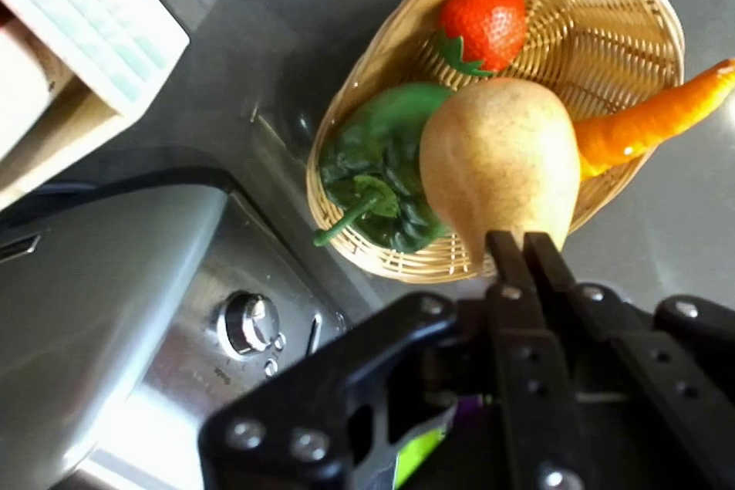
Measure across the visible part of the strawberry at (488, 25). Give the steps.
True span ≈ 4.3 cm
Edge pixels: (438, 25), (527, 25)
Apparent span = 527 − 438 = 89 px
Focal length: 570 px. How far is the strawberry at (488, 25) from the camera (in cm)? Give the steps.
Depth = focal length × true span / apparent span = 570 × 4.3 / 89 = 27.5 cm
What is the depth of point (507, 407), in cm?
8.4
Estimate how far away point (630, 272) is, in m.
0.461
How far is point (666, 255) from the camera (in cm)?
44.8
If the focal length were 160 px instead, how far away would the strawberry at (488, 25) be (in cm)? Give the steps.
Depth = focal length × true span / apparent span = 160 × 4.3 / 89 = 7.7 cm
